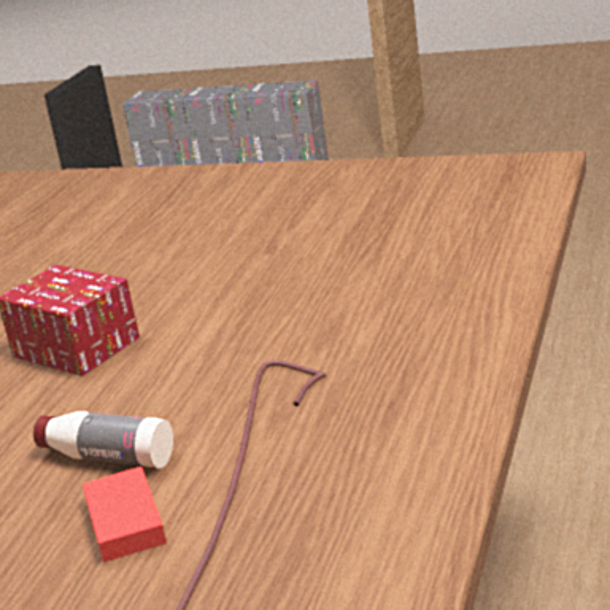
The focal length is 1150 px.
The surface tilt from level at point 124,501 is 0°.
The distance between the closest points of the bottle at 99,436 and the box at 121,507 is 0.013 meters.
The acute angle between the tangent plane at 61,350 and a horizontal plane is 90°.
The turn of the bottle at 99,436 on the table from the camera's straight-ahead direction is 66°.
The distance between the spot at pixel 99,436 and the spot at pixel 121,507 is 0.097 meters.
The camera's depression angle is 26°.
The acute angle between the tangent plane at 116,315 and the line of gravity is 0°.
